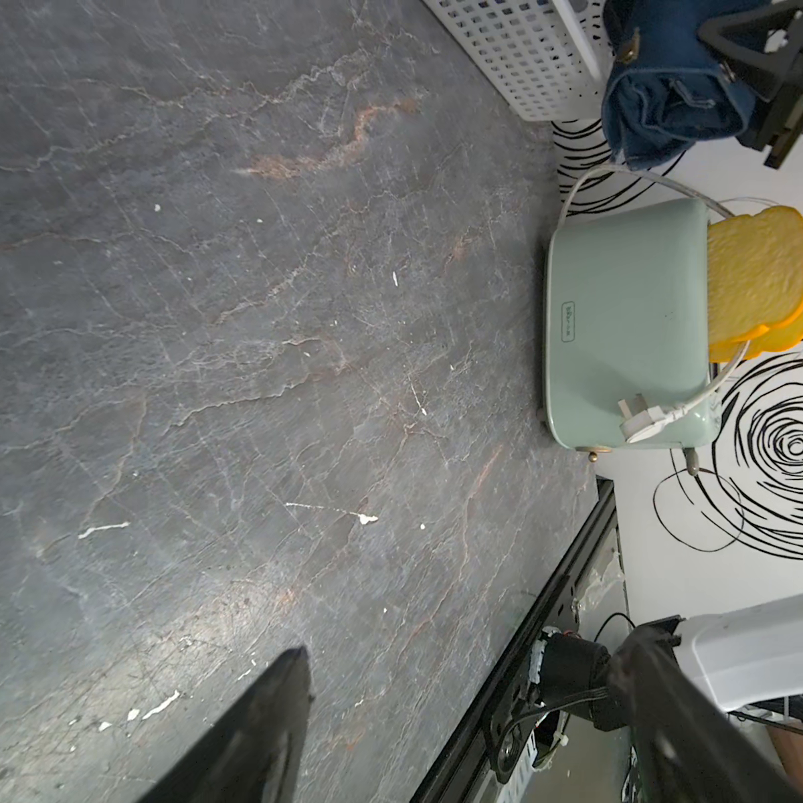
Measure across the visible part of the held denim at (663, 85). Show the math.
Actual size ≈ 10.2 cm
Edge pixels: (607, 85), (745, 85)
Size in the image = 745 - 607 = 138 px
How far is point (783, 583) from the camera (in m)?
0.580
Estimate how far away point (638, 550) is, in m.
0.665
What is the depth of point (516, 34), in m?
0.316
